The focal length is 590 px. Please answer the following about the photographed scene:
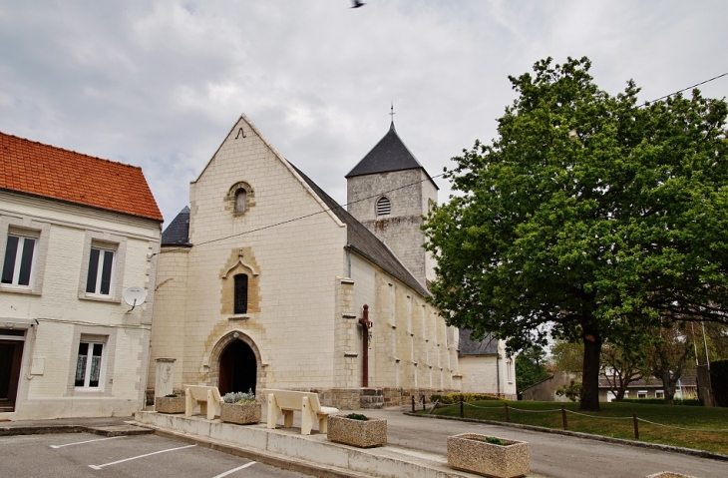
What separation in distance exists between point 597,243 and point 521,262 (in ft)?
7.06

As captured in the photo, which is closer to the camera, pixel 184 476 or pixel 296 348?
pixel 184 476

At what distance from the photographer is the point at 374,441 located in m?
9.81

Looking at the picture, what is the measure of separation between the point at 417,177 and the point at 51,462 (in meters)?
31.5

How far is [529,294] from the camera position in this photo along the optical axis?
1800 cm

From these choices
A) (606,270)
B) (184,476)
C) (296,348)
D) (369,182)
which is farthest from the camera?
(369,182)

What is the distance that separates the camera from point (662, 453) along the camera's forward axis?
12547 mm

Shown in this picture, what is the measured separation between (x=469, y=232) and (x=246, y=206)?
36.3 feet

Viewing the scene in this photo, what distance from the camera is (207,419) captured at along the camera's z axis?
1294 centimetres

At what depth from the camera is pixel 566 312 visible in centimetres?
2020

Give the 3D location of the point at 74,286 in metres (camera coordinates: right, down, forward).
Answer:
(-8.63, 1.43, 17.53)

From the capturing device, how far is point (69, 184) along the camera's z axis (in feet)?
60.3

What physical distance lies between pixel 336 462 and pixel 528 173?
463 inches

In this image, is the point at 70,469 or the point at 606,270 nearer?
the point at 70,469

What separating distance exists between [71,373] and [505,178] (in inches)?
547

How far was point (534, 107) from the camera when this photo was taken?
21.2 metres

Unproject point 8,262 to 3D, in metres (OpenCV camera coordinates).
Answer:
(-10.02, 0.67, 16.59)

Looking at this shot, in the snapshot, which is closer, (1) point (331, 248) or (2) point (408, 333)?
(1) point (331, 248)

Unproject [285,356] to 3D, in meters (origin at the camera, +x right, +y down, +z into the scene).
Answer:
(-3.05, 4.58, 22.92)

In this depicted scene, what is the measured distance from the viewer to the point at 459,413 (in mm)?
20500

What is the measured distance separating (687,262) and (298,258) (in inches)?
553

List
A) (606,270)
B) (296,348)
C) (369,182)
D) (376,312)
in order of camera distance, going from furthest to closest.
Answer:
(369,182) → (376,312) → (296,348) → (606,270)

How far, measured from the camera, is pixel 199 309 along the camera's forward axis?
2470 centimetres
